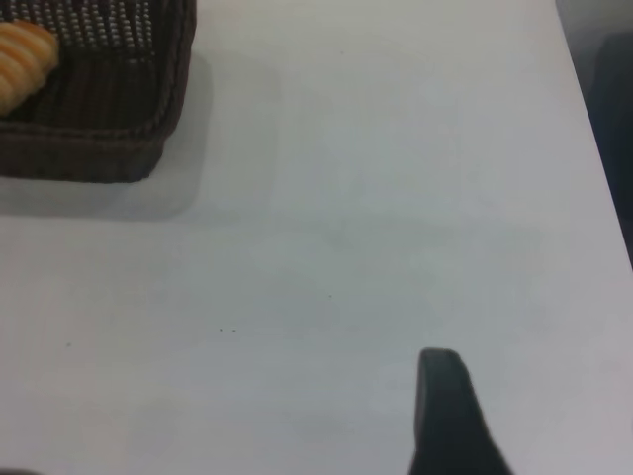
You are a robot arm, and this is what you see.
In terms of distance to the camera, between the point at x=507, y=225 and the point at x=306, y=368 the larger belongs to the point at x=507, y=225.
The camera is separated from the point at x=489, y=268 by 49.6 centimeters.
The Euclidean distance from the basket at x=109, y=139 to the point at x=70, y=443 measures 20.5 centimeters.
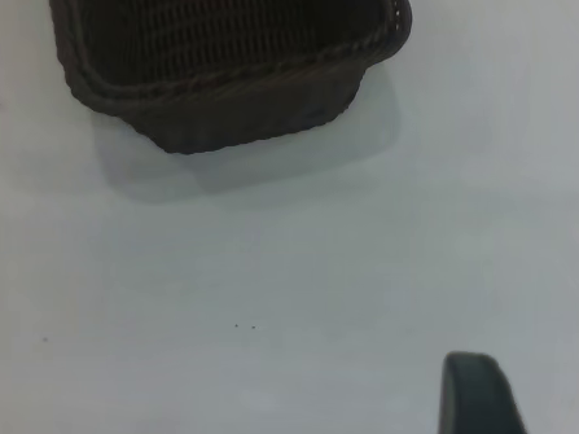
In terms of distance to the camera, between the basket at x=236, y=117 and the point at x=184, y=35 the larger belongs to the point at x=184, y=35.
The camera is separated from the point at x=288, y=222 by 49.4 centimeters.
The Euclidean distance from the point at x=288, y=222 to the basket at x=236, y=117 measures 7.4 centimeters.
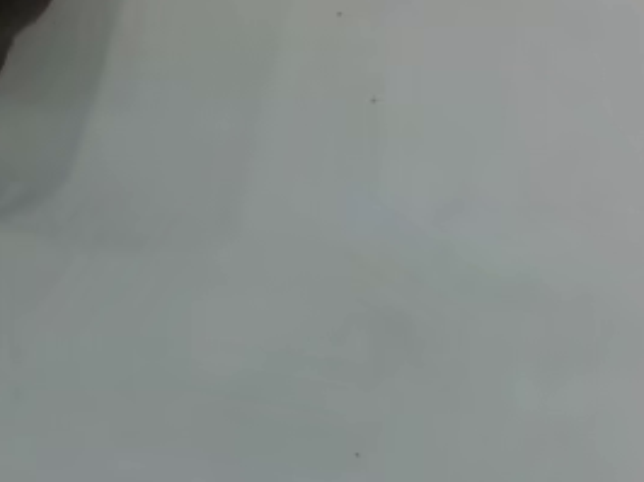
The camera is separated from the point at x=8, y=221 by 50.3 centimeters.
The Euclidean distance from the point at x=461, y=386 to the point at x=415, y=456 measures 3.2 centimeters.
